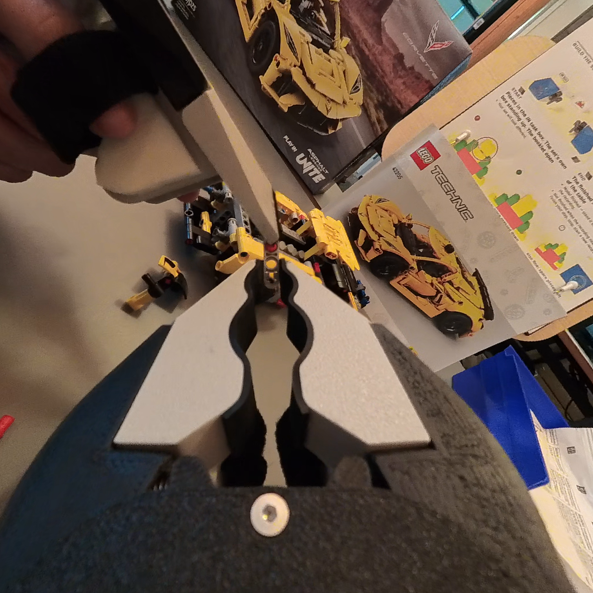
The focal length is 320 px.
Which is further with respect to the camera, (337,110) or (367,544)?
(337,110)

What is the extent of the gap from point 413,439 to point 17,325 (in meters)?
0.18

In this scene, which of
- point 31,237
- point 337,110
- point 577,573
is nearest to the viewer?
point 31,237

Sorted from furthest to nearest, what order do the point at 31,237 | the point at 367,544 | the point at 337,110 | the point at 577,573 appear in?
the point at 337,110
the point at 577,573
the point at 31,237
the point at 367,544

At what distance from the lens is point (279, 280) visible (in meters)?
0.14

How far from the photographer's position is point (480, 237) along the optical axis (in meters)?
0.39

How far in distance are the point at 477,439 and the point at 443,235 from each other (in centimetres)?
38.0

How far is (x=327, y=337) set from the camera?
9.1cm

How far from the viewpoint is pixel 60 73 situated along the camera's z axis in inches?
3.76

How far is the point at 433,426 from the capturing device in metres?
0.07

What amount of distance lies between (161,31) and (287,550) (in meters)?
0.14

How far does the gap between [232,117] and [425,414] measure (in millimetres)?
500

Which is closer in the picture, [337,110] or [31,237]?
[31,237]

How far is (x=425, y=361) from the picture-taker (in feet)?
1.43

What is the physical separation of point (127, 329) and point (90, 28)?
0.14 meters

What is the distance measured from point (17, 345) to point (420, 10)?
1.775 feet

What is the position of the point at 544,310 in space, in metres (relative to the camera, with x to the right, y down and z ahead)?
(0.287, 0.016, 0.388)

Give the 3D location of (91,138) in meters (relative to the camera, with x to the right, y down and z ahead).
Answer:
(-0.076, -0.058, 0.112)

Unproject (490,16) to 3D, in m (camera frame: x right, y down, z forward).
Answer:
(0.698, -1.012, 1.199)

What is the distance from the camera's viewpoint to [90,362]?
16.5 centimetres

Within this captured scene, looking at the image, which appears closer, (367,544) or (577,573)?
(367,544)

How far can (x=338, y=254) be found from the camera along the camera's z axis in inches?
11.93

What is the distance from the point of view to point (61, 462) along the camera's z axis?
0.06 meters
